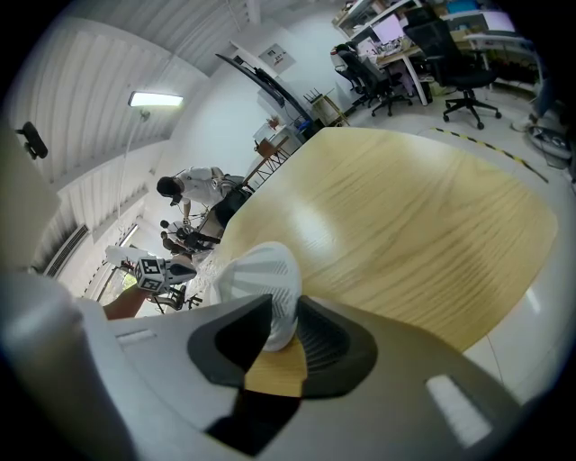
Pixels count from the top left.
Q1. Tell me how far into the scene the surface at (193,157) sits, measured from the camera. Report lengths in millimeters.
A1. 2796 mm

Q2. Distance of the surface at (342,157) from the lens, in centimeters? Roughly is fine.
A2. 24 cm

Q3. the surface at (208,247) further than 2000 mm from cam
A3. yes

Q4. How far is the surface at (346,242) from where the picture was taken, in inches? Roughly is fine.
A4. 6 in

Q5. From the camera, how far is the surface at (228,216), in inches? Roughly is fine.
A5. 69 in

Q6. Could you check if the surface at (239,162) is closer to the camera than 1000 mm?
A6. no

